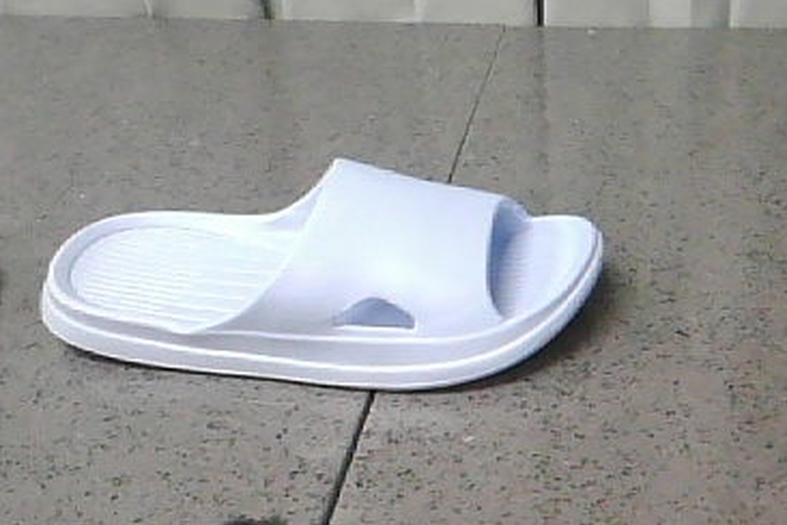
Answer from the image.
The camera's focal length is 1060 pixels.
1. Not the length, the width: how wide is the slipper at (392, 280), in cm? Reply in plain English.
I'd put it at 9.5 cm.
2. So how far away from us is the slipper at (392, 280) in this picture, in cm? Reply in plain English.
I'd say 41.7 cm.
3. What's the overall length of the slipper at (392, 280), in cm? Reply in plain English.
Best guess, 22.9 cm.
